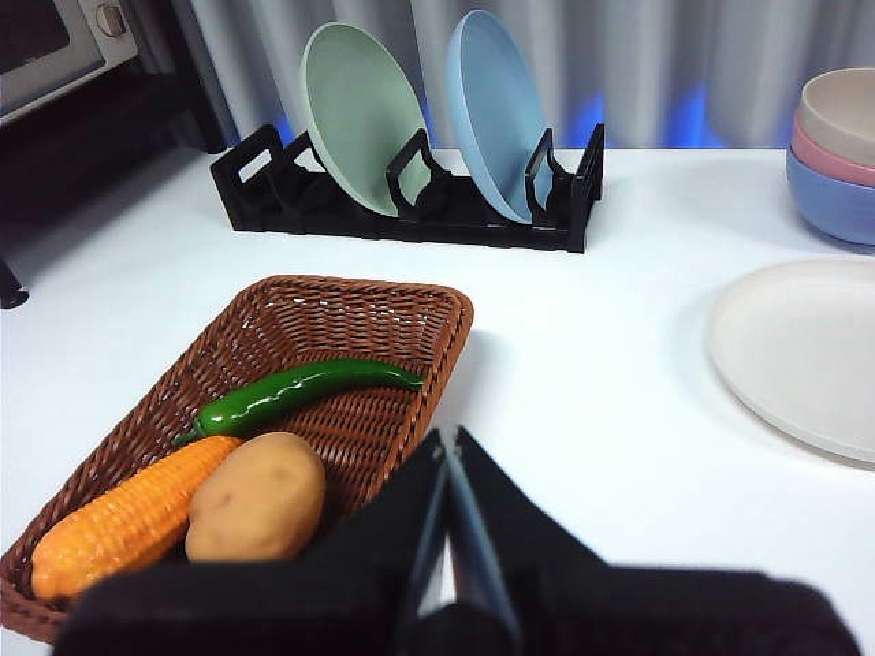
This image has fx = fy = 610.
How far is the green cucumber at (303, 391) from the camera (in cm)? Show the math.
Real span ~ 14.5 cm
Endpoints: (193, 421), (399, 367)
Apparent span = sqrt((399 - 193)**2 + (421 - 367)**2) = 213 px
Distance = focal length * real span / apparent span = 610 * 14.5 / 213 = 41.5 cm
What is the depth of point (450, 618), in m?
0.106
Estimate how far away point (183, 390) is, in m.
0.427
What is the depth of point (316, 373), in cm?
44.4
